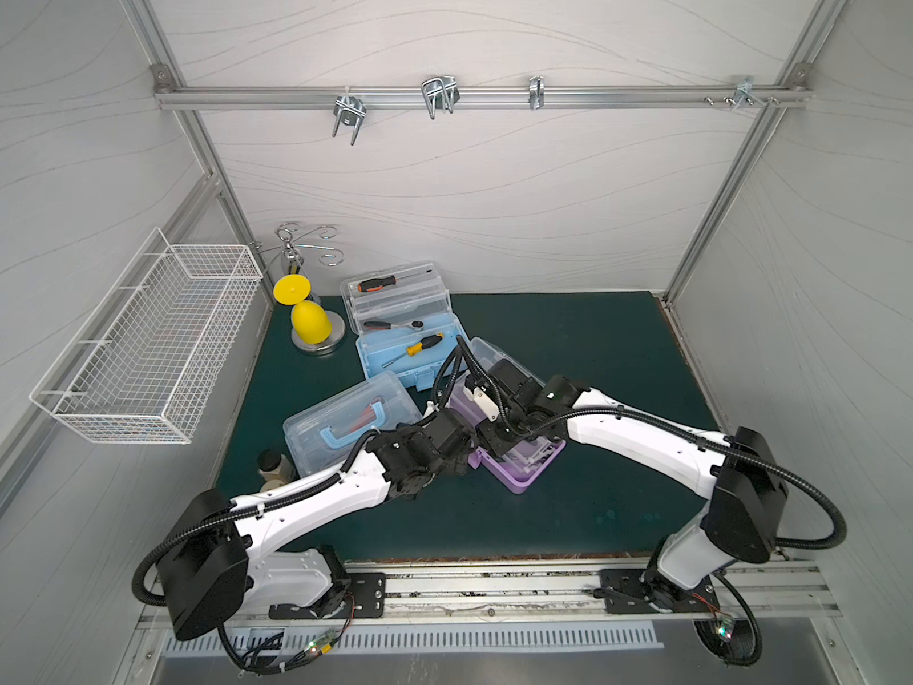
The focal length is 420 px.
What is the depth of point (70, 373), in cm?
58.1
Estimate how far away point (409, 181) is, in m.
0.978
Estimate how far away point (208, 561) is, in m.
0.402
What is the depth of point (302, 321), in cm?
94.0
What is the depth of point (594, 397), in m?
0.569
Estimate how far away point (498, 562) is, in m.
0.795
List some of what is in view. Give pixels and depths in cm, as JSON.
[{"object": "white wire basket", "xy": [148, 360], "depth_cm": 69.8}, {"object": "aluminium crossbar rail", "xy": [482, 95], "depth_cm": 80.5}, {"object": "small metal clamp", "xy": [536, 97], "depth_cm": 79.6}, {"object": "yellow handled screwdriver", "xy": [425, 342], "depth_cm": 109.0}, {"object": "orange black screwdriver in lid", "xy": [368, 286], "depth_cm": 104.1}, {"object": "yellow cone on metal stand", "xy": [314, 329], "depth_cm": 96.4}]
